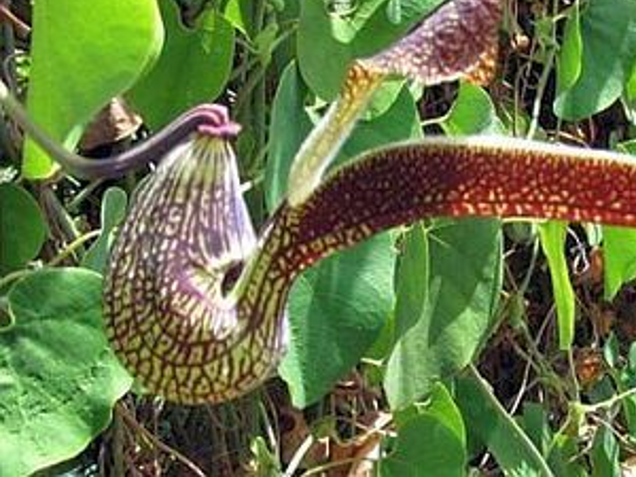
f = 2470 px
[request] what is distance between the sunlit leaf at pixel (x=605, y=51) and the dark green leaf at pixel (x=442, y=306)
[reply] 165 mm.
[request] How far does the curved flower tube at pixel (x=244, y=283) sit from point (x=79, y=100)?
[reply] 47 mm.
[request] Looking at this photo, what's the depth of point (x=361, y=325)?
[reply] 563 mm.
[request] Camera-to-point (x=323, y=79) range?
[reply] 573 mm.
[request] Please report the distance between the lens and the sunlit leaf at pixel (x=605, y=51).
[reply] 781 mm.
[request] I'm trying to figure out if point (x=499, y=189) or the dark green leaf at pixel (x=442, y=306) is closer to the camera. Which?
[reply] Point (x=499, y=189).
